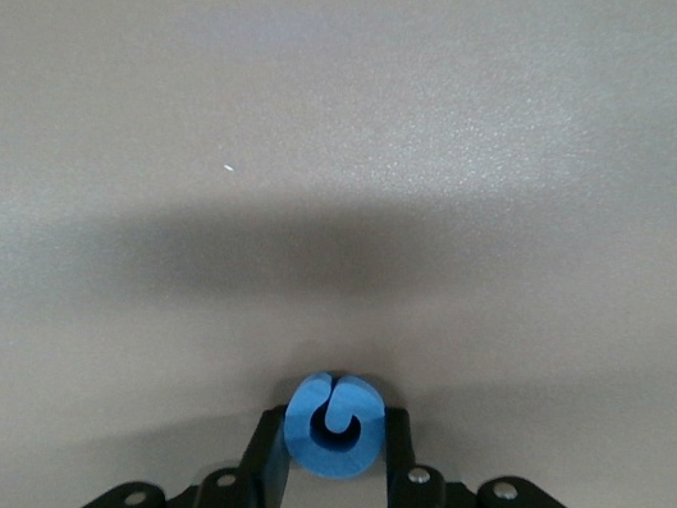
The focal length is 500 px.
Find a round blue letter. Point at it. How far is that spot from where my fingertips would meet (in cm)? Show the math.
Where the fingertips would meet: pixel (334, 435), depth ≈ 16.4 cm
Round blue letter: pixel (334, 426), depth ≈ 14.1 cm
Ahead = object depth − fingertip depth = 14.1 − 16.4 = -2.3 cm
Right of the fingertips ≈ 0.1 cm
Down from the fingertips ≈ -1.1 cm
Total distance = √(ahead² + right² + down²) = √((-2.3)² + 0.1² + (-1.1)²) = 2.6 cm
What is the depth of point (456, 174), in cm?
14.5
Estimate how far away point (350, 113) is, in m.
0.14
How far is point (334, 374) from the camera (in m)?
0.15
